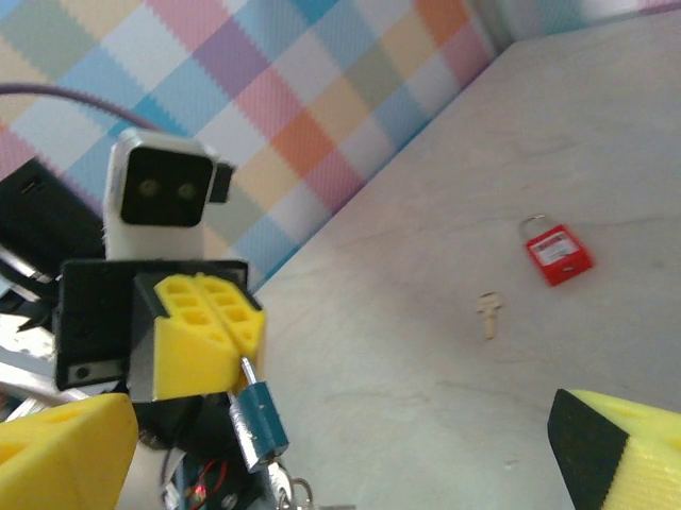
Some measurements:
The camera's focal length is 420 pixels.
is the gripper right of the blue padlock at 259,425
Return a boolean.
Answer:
True
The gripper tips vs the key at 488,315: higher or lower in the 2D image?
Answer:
The gripper tips are lower in the 2D image.
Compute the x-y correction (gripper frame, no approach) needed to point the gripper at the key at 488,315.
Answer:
In the gripper's own frame, pointing the fingers straight at the key at 488,315 calls for a shift of 13.7 centimeters to the right and 14.4 centimeters down.
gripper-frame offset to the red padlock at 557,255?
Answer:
The hand-frame displacement from the fingertips to the red padlock at 557,255 is 18.5 centimeters to the right, 8.2 centimeters down and 24.9 centimeters forward.
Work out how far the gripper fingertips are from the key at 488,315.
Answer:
It measures 32.0 centimeters.
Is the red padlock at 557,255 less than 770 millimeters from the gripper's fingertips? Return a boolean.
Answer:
True
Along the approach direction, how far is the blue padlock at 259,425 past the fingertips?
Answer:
About 3.6 centimeters.
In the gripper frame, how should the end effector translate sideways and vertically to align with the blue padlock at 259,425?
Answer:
It's 2.8 centimeters to the left and 4.4 centimeters down.
